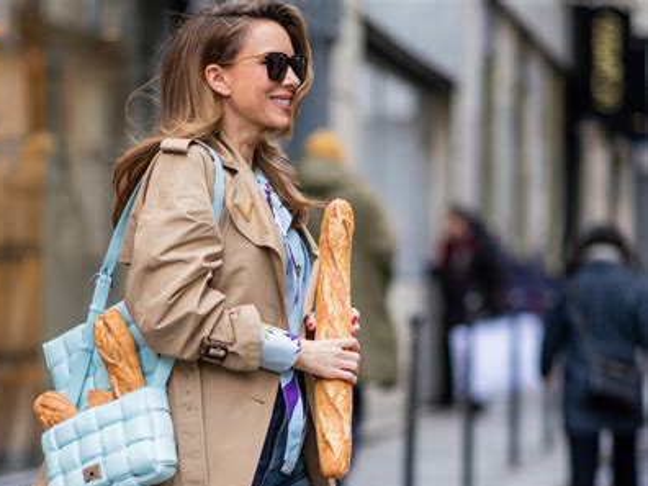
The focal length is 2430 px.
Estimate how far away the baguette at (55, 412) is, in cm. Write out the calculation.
Edges: (39, 423), (73, 405)
Actual size ≈ 8.0 cm
Size in pixels = sqrt((73 - 39)^2 + (423 - 405)^2) = 38 px
Depth = focal length * actual size / size in pixels = 2430 * 8.0 / 38 = 511.6 cm
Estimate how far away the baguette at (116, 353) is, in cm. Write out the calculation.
Edges: (104, 312), (131, 391)
Actual size ≈ 17.1 cm
Size in pixels = sqrt((131 - 104)^2 + (391 - 312)^2) = 83 px
Depth = focal length * actual size / size in pixels = 2430 * 17.1 / 83 = 500.6 cm
